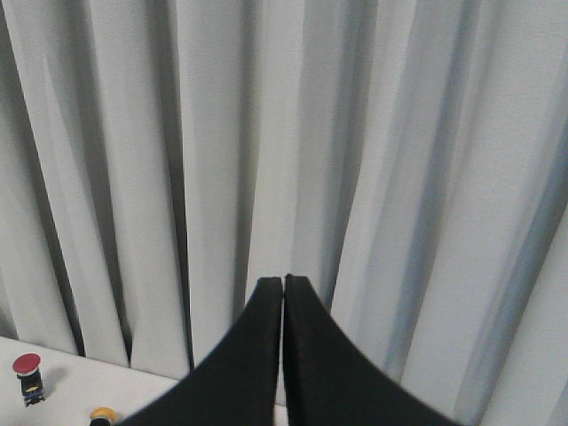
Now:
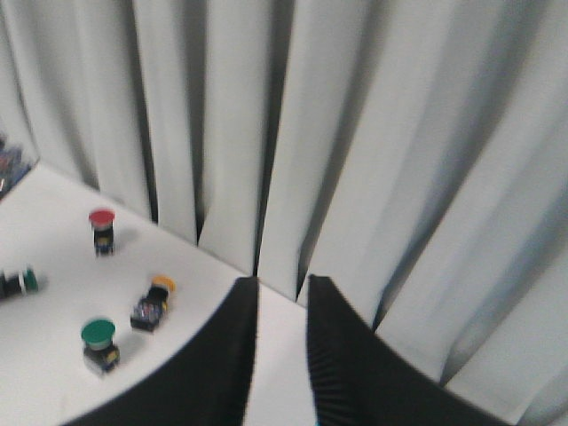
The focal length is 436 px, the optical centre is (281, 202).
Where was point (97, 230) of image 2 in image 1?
[23, 379]
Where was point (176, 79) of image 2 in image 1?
[83, 216]
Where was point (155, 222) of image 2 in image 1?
[83, 355]
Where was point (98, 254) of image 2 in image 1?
[27, 403]
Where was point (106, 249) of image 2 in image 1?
[35, 396]
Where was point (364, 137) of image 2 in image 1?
[257, 229]
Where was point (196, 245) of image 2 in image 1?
[129, 366]
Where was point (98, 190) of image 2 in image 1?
[16, 339]
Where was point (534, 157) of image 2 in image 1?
[383, 217]
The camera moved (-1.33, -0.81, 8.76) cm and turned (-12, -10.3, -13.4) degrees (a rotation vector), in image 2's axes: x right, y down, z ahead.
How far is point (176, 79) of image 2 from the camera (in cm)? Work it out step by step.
Same point in image 1: (83, 216)
Lens distortion: small
Without the rotation = (83, 216) rotated by (12, 10.3, 13.4) degrees = (180, 90)
Disparity in y = 90 - 79 = 11 px
Pixels from centre = 90 - 202 = -112 px
Depth = (focal length × move down - pixels from centre × move ahead) / disparity = (436 × (-0.81) - (-112) × 8.76) / 11 = (-353.16 - (-981.12)) / 11 = 627.96 / 11 = 57.1 cm
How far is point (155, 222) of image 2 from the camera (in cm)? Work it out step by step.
Same point in image 1: (83, 355)
Lens distortion: small
Without the rotation = (83, 355) rotated by (12, 10.3, 13.4) degrees = (160, 217)
Disparity in x = 160 - 155 = 5 px, too small to triangulate
Depth ≈ 82.3 cm
